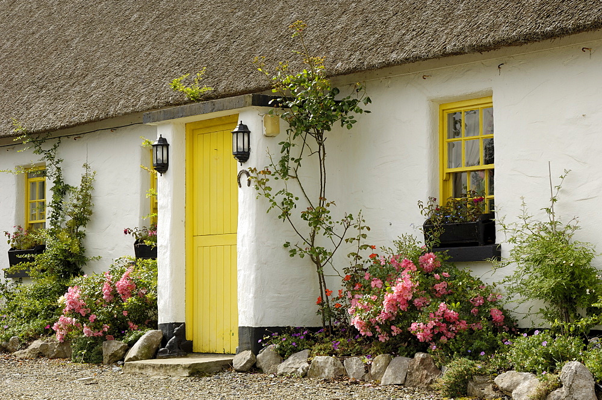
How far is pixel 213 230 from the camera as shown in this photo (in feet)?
26.3

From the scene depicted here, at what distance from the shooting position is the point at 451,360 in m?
5.97

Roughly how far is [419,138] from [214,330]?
2.81m

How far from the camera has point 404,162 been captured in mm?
7262

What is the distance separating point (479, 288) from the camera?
21.5 feet

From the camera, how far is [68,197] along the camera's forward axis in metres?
10.1

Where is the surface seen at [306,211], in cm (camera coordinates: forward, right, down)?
(750, 5, 11)

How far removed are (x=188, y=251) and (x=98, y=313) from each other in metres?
1.22

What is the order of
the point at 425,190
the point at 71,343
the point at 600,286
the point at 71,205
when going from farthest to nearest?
the point at 71,205 → the point at 71,343 → the point at 425,190 → the point at 600,286

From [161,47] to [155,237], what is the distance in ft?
7.97

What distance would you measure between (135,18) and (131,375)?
5603 mm

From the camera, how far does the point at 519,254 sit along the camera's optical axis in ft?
20.6

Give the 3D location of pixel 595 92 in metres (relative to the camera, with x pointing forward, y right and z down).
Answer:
(6.18, 2.33, -0.85)

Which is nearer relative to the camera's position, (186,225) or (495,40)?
(495,40)

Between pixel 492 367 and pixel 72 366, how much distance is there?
4420 millimetres

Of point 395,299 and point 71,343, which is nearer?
point 395,299

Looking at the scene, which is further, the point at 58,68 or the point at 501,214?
the point at 58,68

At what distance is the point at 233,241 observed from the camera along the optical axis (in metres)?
7.84

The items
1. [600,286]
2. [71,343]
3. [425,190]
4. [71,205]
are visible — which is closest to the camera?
[600,286]

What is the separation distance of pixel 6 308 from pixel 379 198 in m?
5.35

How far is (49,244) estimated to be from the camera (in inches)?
392

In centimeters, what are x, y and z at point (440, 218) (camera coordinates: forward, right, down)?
(692, 124, 16)

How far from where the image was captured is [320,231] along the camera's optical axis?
771 cm
